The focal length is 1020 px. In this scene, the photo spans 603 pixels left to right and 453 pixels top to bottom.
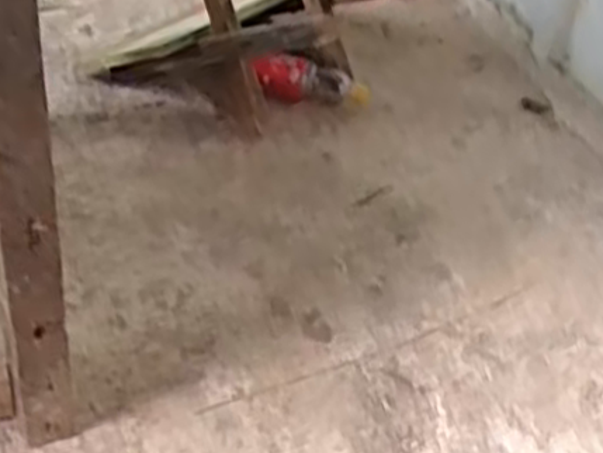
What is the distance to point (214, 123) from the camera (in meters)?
1.45

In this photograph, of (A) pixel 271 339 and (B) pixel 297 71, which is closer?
(A) pixel 271 339

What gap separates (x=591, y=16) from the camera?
4.909ft

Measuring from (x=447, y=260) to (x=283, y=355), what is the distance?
0.27m

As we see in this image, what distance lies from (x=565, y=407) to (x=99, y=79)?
0.80m

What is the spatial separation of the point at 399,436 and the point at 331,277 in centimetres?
24.3

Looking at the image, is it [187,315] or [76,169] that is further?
[76,169]

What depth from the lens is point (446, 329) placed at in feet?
3.70

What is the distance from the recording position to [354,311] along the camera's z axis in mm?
1141

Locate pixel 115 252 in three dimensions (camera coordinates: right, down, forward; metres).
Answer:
(-0.206, 0.029, 1.143)

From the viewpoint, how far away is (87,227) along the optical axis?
4.045ft

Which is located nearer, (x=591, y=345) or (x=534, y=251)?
(x=591, y=345)

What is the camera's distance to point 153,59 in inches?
53.07

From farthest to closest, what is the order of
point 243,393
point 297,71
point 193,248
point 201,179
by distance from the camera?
point 297,71
point 201,179
point 193,248
point 243,393

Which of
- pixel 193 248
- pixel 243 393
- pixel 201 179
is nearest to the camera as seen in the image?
pixel 243 393

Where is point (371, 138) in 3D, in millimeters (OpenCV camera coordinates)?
(98, -122, 1416)

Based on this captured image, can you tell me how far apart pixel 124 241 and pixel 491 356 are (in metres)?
0.43

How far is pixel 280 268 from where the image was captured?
119.7 centimetres

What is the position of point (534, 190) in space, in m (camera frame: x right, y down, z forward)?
(0.307, -0.047, 1.335)

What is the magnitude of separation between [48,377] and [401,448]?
34.1 cm

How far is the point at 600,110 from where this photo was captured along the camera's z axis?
145.7 centimetres

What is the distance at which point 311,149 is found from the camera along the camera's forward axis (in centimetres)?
139.8

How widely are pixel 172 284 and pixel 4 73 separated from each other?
1.597 ft
